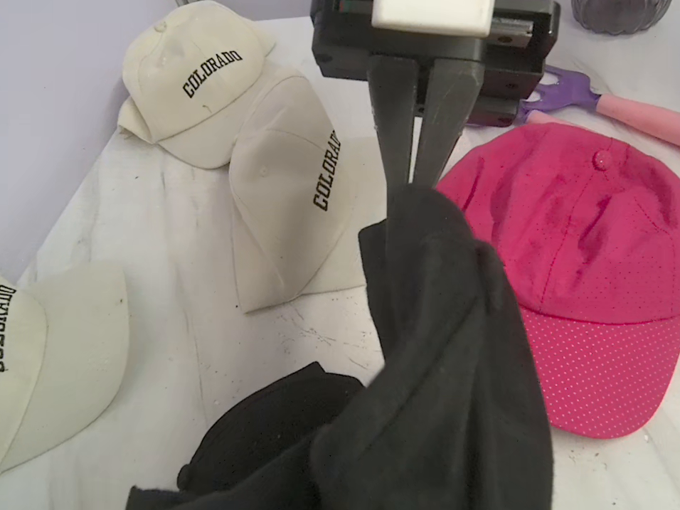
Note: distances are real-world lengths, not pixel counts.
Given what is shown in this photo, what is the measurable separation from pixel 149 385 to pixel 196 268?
113mm

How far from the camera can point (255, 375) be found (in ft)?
1.30

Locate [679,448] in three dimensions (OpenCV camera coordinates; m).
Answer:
(0.218, 0.116, 0.295)

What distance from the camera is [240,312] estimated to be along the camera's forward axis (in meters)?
0.44

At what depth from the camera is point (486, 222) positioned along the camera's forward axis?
383 mm

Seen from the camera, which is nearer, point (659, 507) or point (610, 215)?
point (659, 507)

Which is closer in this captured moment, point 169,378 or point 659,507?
point 659,507

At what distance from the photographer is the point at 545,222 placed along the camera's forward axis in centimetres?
37.5

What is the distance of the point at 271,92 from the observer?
1.534 feet

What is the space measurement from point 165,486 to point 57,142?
42.4 centimetres

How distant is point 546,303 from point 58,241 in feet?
1.66

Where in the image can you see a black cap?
(427, 402)

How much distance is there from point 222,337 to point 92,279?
15.3 centimetres

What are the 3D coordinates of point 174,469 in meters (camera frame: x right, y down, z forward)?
(-0.125, 0.153, 0.368)

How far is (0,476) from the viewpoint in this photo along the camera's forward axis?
39.8cm

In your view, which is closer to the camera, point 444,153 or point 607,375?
point 444,153

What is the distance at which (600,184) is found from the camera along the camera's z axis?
38.9 centimetres

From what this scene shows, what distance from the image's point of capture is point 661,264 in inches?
12.50
